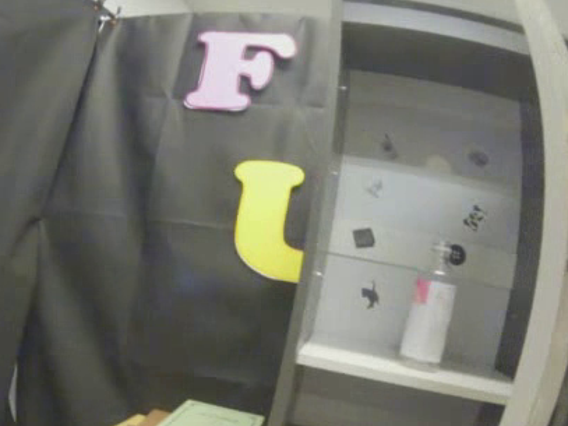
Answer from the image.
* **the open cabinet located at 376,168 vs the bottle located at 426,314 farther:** the open cabinet
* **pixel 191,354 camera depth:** 1.043 m
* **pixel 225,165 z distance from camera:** 1.187 m
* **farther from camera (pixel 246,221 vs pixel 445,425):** pixel 246,221
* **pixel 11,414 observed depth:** 0.976 m
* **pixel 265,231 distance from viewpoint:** 1.111 m
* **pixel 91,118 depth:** 1.254 m
